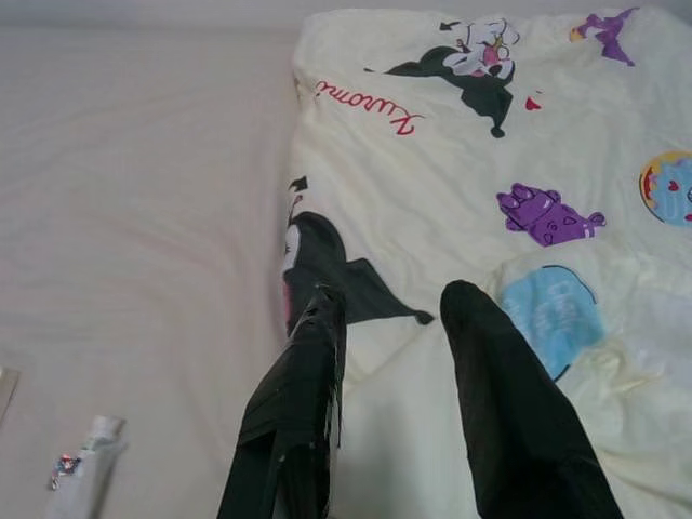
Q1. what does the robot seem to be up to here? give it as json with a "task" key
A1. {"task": "handling or folding a printed cloth"}

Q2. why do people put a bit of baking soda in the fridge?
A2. it helps soak up bad smells so the fridge stays fresher.

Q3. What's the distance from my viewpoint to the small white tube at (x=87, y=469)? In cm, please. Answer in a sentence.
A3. The estimated depth of the small white tube at (x=87, y=469) from the camera is 21.3 cm.

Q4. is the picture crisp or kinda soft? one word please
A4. soft

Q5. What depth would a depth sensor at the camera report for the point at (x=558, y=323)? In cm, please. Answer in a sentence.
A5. The distance between the camera and the point at (x=558, y=323) comes out to 20.2 cm.

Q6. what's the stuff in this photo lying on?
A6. a plain, pale fabric sheet

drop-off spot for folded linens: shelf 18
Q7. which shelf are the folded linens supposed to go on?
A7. the folded linens go on shelf 18.

